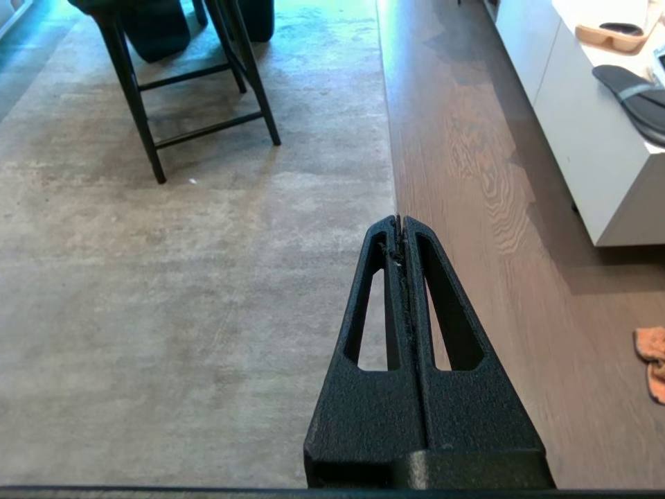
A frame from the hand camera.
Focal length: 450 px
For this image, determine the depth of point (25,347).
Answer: Approximately 1161 mm.
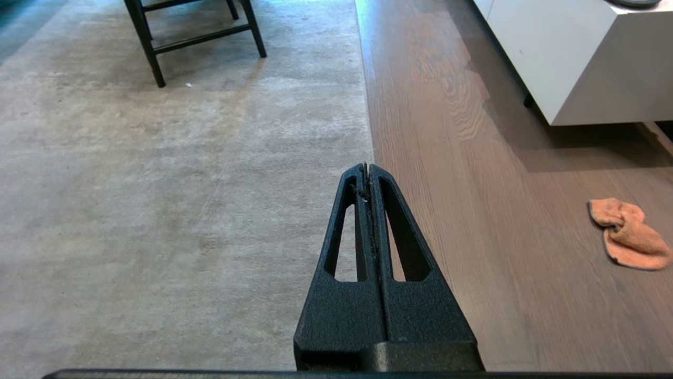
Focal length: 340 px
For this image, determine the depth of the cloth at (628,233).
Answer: Approximately 790 mm.
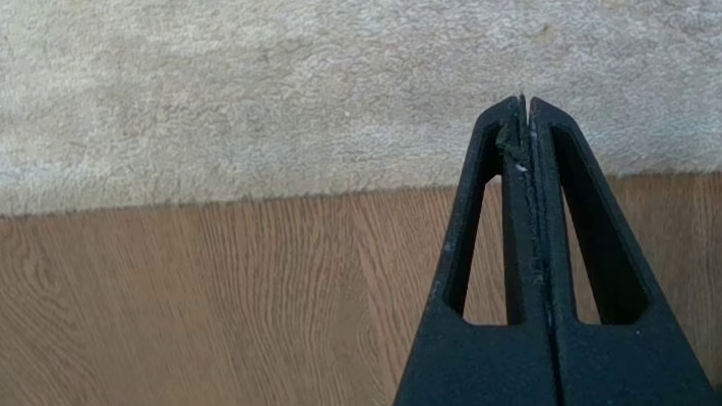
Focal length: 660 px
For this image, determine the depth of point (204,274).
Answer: Approximately 580 mm.
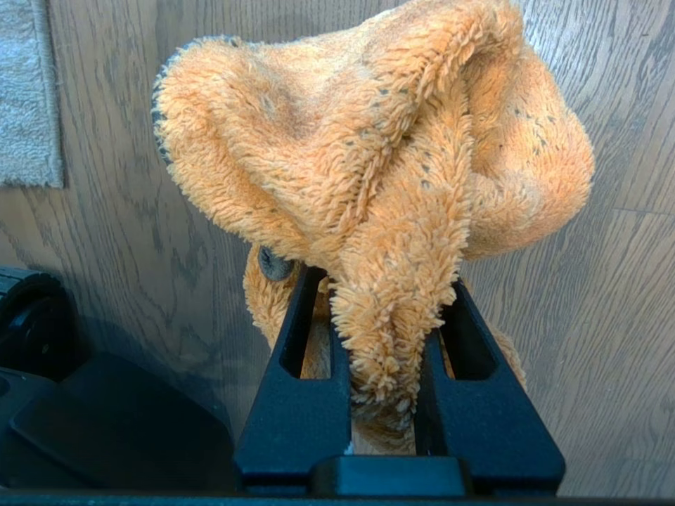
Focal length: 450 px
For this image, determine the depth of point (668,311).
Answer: Approximately 480 mm.
